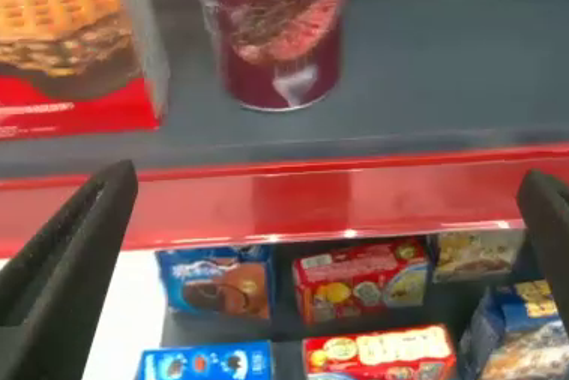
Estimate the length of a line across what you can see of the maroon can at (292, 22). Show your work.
Real size ≈ 5.8 cm
Endpoints: (206, 22), (341, 22)
Apparent size = 341 - 206 = 135 px
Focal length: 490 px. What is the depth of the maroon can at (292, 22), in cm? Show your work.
Distance = focal length · real size / apparent size = 490 · 5.8 / 135 = 21.1 cm
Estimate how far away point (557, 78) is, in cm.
24.4
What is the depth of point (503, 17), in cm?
28.1
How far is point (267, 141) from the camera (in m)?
0.218
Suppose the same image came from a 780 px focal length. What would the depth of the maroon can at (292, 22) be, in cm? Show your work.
Distance = focal length · real size / apparent size = 780 · 5.8 / 135 = 33.5 cm
